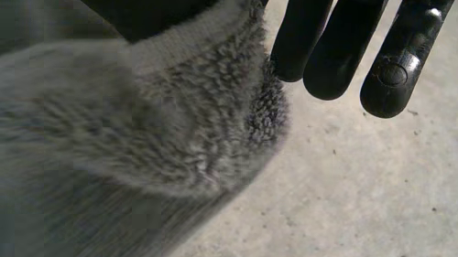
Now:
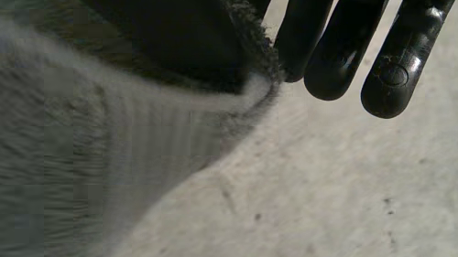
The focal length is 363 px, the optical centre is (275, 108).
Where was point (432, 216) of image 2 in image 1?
out of view
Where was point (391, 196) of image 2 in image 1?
[407, 252]
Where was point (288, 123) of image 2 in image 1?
[292, 189]
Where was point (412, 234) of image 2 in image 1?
out of view
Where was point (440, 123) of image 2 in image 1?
[447, 167]
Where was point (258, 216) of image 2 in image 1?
out of view
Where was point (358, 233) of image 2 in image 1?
out of view
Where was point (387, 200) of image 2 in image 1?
out of view
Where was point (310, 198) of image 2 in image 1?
out of view
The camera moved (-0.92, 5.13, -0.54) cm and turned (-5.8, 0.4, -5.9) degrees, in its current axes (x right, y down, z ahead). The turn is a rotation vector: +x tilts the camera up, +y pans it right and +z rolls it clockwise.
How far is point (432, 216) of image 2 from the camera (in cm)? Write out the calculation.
In image 1: out of view, so can't triangulate
Depth by eye ≈ 72.1 cm
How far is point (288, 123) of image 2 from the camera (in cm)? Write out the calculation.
In image 1: (292, 189)
Lens distortion: small
Corrected for the turn = (292, 189) rotated by (5.8, -0.4, 5.9) degrees = (283, 152)
Shift in y = 152 − 123 = 29 px
Pixels from centre = 152 − 108 = 44 px
Depth = (focal length × move down − pixels from centre × move ahead) / shift = (363 × 5.13 − 44 × (-0.54)) / 29 = (1862.19 − (-23.76)) / 29 = 1885.95 / 29 = 65.0 cm
